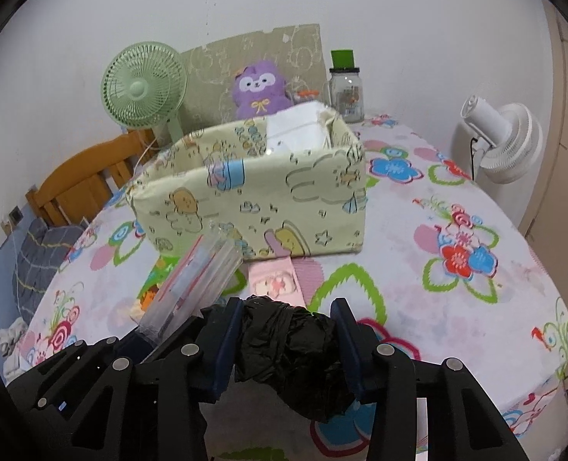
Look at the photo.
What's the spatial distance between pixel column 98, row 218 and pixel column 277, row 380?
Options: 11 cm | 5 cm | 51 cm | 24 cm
51 cm
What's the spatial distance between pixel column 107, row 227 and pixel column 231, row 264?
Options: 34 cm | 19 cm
34 cm
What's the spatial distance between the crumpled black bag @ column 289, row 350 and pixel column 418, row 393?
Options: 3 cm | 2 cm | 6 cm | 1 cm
6 cm
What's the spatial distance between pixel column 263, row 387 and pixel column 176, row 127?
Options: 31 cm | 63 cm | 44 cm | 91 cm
63 cm
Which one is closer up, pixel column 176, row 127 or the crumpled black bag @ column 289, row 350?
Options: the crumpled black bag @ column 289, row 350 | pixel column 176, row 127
the crumpled black bag @ column 289, row 350
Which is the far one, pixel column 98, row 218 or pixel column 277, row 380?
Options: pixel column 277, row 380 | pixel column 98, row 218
pixel column 98, row 218
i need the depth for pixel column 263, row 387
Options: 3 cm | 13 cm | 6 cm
13 cm
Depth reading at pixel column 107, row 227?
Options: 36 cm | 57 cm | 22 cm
36 cm
